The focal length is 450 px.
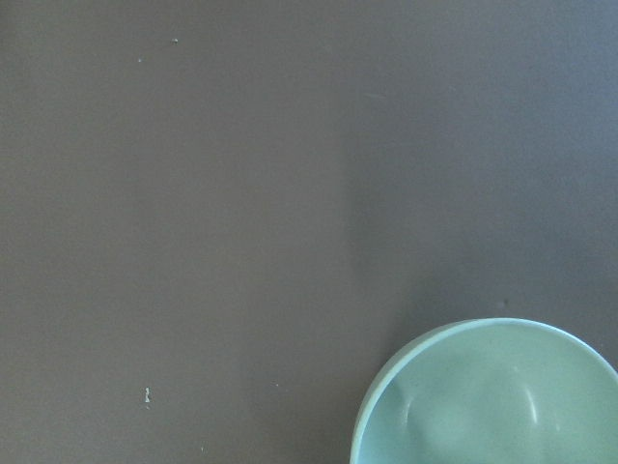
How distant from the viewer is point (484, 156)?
0.25 m

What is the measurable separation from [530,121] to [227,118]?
16.9cm

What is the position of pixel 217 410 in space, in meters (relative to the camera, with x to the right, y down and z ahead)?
(-0.050, 0.095, 0.243)

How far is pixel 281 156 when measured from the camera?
0.24 metres

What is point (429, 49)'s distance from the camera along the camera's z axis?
0.25m

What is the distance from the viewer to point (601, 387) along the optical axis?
21.0cm

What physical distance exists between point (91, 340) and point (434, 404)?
7.37 inches

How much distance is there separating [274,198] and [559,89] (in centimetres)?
17.2

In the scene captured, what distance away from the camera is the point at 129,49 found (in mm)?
240

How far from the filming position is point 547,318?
0.25 meters

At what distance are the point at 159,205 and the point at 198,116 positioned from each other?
52 mm

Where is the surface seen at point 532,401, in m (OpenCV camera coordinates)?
(0.118, 0.088, 0.237)

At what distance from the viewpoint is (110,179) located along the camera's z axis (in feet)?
0.79

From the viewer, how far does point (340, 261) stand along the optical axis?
0.808 ft

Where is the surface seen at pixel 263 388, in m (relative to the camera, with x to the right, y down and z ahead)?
(-0.025, 0.083, 0.244)

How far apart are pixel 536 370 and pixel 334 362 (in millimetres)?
104

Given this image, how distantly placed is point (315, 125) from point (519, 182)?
0.12 m

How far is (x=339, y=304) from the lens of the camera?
246 mm
